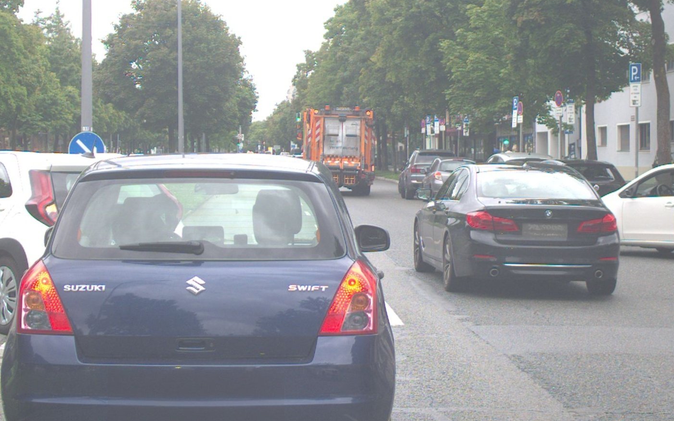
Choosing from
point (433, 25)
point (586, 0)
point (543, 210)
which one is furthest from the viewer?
point (433, 25)

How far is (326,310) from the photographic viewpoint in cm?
677

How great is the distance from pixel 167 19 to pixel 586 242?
202 feet

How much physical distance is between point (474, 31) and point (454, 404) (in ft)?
148

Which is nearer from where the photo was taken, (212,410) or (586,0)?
(212,410)

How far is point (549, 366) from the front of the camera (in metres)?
12.1

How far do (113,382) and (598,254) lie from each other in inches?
421

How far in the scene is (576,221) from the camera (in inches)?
660

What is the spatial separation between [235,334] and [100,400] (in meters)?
0.60

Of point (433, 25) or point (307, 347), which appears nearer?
point (307, 347)

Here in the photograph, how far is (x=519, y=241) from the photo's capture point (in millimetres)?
16821

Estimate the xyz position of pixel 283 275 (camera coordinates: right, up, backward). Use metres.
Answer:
(-0.22, -0.26, -6.69)

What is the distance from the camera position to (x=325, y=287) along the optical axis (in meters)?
6.82

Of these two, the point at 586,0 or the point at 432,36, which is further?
the point at 432,36

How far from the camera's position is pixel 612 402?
10.3 m

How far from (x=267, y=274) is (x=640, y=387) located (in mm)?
5063

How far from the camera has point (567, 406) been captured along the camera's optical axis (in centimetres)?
1017

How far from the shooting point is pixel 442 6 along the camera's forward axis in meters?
58.6

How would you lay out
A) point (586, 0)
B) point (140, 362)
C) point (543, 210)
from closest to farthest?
point (140, 362)
point (543, 210)
point (586, 0)

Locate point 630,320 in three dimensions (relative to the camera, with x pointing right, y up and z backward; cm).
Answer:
(279, -104, -1581)

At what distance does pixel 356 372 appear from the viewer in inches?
266

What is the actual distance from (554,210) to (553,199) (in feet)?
1.11

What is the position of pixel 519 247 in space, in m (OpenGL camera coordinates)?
(1.86, -0.37, -16.80)
